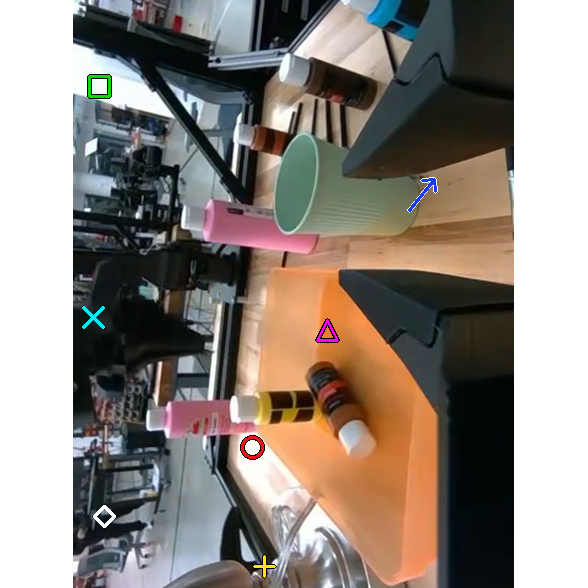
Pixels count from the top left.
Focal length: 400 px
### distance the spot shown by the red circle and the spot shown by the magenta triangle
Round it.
14 inches.

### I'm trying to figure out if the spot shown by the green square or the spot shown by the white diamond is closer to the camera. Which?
The spot shown by the green square.

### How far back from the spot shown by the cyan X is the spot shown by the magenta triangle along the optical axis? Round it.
6 inches.

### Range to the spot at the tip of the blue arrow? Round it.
14 inches.

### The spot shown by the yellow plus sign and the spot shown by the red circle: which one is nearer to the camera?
The spot shown by the yellow plus sign.

